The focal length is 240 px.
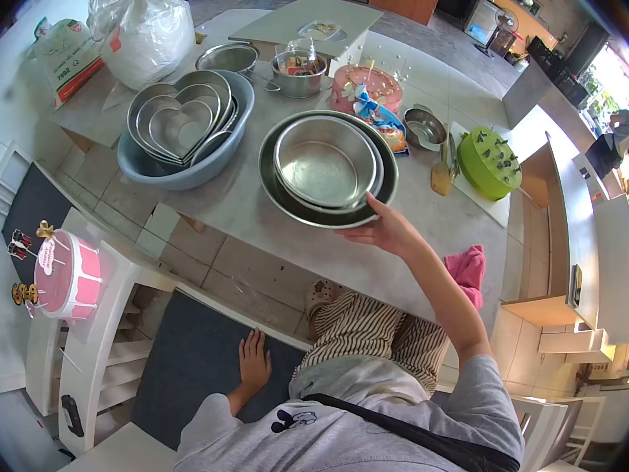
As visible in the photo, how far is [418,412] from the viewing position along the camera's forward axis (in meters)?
0.204

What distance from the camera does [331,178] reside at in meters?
0.456

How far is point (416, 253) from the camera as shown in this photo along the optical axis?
1.117ft

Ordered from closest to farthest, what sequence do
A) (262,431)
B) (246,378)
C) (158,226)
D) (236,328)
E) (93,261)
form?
(262,431)
(93,261)
(246,378)
(236,328)
(158,226)

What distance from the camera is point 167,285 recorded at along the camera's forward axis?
53.6 centimetres

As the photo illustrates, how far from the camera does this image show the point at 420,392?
38.6 cm

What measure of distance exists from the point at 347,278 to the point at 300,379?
0.224 m

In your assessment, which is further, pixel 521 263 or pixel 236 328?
pixel 521 263

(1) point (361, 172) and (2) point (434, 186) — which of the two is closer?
(1) point (361, 172)

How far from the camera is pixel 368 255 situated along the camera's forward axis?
46.5 centimetres

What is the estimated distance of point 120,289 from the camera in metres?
0.344

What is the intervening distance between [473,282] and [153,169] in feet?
2.365

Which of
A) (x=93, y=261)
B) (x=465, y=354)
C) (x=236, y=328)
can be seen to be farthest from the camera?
(x=236, y=328)

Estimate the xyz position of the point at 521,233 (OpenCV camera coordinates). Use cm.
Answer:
(140.4, -3.2, 119.4)

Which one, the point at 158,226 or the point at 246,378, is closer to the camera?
the point at 246,378

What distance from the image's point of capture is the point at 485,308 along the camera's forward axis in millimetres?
456

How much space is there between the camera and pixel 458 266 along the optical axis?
1.513 feet

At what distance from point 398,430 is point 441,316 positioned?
21.4cm

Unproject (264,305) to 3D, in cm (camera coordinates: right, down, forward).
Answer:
(-17.7, 24.5, 82.0)

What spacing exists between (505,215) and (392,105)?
1.421 feet

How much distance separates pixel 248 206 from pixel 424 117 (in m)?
0.496

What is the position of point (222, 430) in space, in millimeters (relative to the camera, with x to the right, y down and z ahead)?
(-102, 218, 191)

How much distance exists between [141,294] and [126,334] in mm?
203
